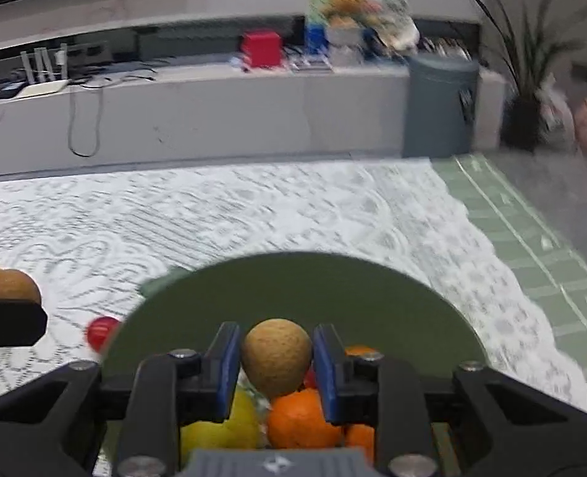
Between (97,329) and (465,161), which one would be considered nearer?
(97,329)

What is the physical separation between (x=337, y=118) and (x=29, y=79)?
49.30 inches

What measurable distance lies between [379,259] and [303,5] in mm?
1505

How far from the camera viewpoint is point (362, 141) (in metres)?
1.649

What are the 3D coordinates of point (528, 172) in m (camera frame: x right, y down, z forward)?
(0.895, -0.244, 1.593)

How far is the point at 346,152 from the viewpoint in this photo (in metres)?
1.669

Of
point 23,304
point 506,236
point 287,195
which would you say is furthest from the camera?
point 287,195

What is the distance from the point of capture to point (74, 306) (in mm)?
369

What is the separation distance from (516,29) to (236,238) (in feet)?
5.962

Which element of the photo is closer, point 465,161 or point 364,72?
point 465,161

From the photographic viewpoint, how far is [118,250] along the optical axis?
44.2cm

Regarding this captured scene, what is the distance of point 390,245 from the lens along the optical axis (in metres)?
0.445

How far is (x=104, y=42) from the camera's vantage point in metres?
1.637

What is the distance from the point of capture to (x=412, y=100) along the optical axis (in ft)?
4.791

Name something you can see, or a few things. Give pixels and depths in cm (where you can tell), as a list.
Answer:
- green bowl (285,285): 29.9 cm
- small red fruit (101,332)
- low TV bench (161,112): 154.3 cm
- yellow fruit (223,427)
- green mat (563,273): 40.0 cm

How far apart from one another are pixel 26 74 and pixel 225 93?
882 mm

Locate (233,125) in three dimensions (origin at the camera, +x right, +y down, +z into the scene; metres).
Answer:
(-0.208, -0.398, 1.591)

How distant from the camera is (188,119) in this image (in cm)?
156.4
